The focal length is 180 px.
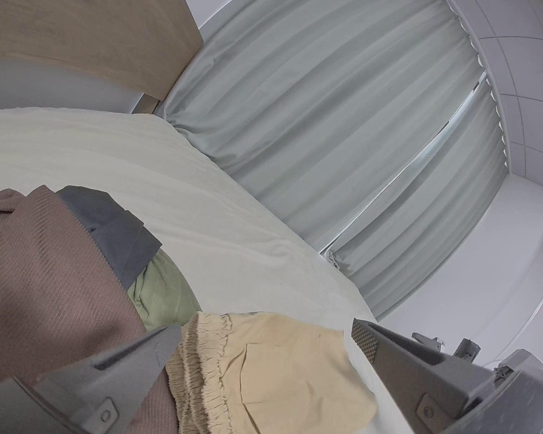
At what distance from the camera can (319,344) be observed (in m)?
0.349

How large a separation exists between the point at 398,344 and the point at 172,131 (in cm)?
103.2

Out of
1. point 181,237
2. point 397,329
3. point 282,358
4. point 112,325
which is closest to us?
point 112,325

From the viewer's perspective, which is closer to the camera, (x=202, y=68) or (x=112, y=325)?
(x=112, y=325)

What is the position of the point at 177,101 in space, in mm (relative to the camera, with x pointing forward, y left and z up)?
(837, 494, 635)

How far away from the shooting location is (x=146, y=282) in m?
0.158

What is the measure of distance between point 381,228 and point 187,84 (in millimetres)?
1601

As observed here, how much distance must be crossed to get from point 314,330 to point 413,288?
2.050m

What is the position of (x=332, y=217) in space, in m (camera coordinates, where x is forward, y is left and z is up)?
(1.273, -0.429, 0.000)

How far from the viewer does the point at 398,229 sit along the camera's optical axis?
1.353 m

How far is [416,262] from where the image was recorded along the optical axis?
1517 mm

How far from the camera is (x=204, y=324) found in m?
0.125

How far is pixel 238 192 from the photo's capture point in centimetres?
92.4

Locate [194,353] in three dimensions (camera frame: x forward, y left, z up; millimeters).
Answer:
(113, 60, -106)

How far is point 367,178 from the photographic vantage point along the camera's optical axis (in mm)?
1172

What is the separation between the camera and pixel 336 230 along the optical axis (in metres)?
1.311

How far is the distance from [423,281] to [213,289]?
233.8cm

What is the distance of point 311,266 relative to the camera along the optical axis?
2.868 feet

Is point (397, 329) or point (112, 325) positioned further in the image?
point (397, 329)

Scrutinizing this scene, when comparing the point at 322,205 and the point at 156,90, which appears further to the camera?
the point at 322,205

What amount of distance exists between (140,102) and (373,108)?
1.301 meters

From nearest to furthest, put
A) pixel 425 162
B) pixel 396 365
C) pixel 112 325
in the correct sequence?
pixel 396 365, pixel 112 325, pixel 425 162

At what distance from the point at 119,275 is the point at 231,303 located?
0.196 metres
